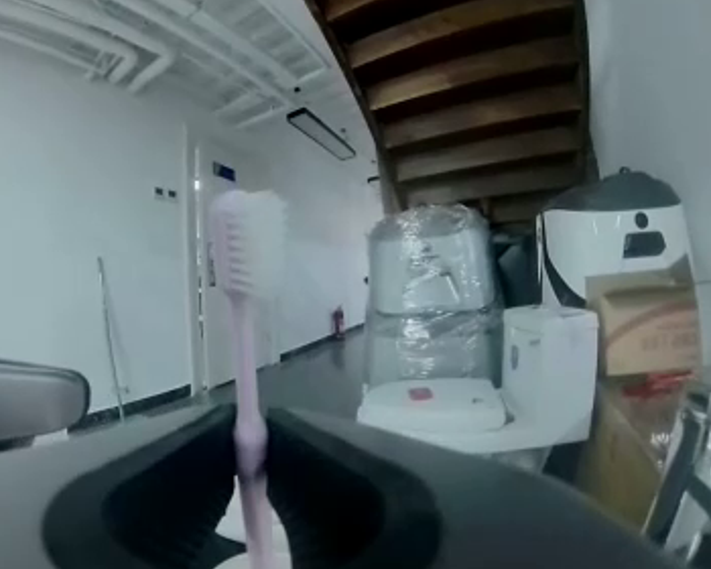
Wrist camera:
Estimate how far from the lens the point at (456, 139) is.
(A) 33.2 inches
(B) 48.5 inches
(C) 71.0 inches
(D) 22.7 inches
C
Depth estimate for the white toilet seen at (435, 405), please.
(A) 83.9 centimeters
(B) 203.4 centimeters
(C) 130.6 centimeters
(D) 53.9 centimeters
A
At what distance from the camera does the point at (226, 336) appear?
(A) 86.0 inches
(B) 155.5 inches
A
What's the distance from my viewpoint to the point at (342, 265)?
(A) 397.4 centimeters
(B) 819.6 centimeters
A
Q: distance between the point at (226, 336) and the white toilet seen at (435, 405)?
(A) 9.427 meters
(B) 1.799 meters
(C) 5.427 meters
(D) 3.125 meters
B
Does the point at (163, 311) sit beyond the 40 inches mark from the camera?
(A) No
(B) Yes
B
